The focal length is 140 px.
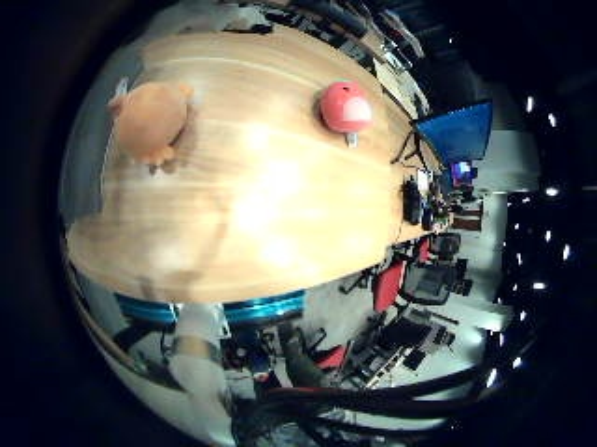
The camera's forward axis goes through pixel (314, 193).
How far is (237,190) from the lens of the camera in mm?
212

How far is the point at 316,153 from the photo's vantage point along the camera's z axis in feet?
0.944

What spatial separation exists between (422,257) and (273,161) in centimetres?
232.1

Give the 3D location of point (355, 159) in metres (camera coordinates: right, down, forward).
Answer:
(0.114, -0.117, 0.351)

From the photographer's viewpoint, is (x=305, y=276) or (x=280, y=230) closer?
(x=280, y=230)

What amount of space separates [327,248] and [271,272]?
133 mm

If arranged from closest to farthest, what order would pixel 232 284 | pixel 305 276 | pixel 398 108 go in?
pixel 232 284
pixel 305 276
pixel 398 108

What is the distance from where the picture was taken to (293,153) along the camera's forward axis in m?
0.262

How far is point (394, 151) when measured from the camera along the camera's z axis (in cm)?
54.7

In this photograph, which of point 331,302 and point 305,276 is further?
point 331,302

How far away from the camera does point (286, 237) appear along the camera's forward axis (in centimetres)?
25.9

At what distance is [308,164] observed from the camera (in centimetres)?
27.9

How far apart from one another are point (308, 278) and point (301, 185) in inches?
7.94

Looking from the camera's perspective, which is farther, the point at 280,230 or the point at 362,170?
the point at 362,170

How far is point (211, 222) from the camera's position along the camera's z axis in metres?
0.191

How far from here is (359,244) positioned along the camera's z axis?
36.8cm

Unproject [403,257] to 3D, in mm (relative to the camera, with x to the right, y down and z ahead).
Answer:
(808, 480, 1048)

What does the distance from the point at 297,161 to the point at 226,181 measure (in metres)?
0.135

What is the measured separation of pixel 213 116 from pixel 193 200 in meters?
0.145

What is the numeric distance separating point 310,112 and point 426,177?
0.959 metres

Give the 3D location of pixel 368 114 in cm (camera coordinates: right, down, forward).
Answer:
(11.8, -18.8, 25.1)

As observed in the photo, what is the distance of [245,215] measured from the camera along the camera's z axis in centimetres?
22.0

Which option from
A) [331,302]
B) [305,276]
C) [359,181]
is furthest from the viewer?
[331,302]
